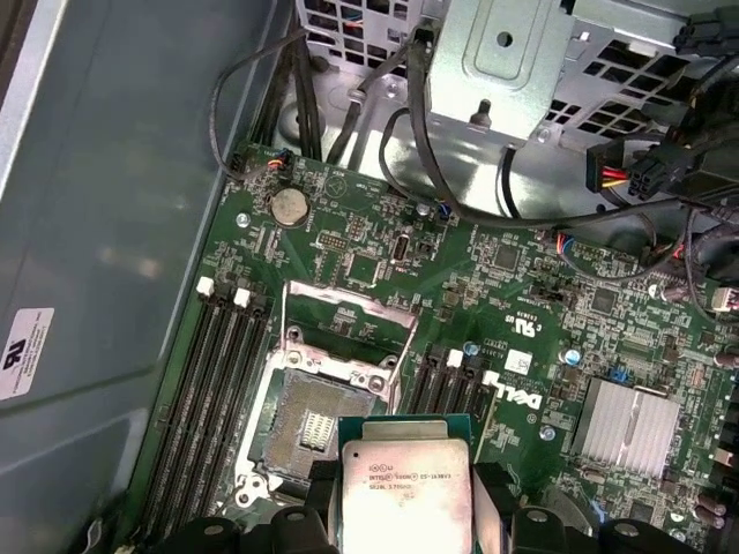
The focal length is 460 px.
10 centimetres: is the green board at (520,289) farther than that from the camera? Yes.
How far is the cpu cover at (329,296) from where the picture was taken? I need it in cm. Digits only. 25
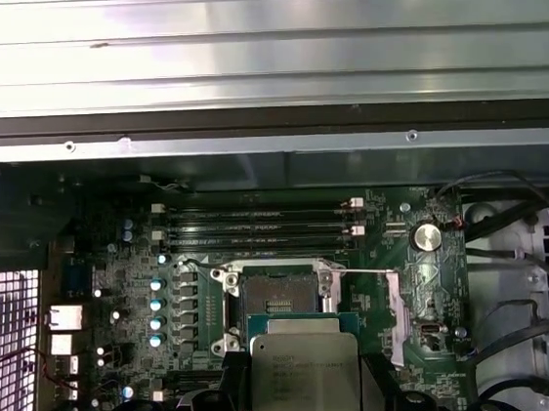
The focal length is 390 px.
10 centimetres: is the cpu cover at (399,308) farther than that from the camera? Yes.
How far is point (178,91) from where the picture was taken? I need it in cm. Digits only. 34
